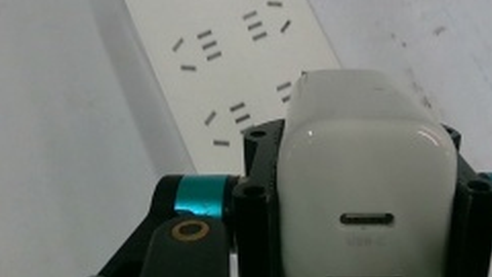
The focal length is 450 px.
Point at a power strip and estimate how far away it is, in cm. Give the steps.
Position in the image: (232, 40)
Edge pixels: (157, 80), (312, 14)
Size in the image = √((312 − 157)² + (80 − 14)²) = 168 px
Physical size ≈ 8.5 cm
Depth = focal length × physical size / size in the image = 450 × 8.5 / 168 = 22.8 cm
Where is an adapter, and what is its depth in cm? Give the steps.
Position in the image: (365, 163)
Edge pixels: (281, 222), (447, 222)
Size in the image = 447 − 281 = 166 px
Physical size ≈ 2.9 cm
Depth = focal length × physical size / size in the image = 450 × 2.9 / 166 = 7.9 cm
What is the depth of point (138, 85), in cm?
24.9
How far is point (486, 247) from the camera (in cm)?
7.8
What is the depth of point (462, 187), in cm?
7.9
